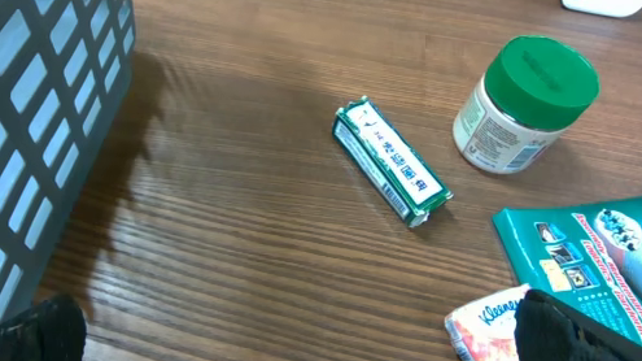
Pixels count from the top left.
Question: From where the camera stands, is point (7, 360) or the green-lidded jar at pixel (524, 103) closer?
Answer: point (7, 360)

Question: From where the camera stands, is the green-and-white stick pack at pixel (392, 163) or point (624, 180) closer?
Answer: the green-and-white stick pack at pixel (392, 163)

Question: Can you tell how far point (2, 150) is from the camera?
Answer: 16.5 centimetres

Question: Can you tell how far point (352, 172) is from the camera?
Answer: 31.5 centimetres

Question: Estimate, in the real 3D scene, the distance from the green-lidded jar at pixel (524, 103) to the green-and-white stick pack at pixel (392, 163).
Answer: 9.1 centimetres

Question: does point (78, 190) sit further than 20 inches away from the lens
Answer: no

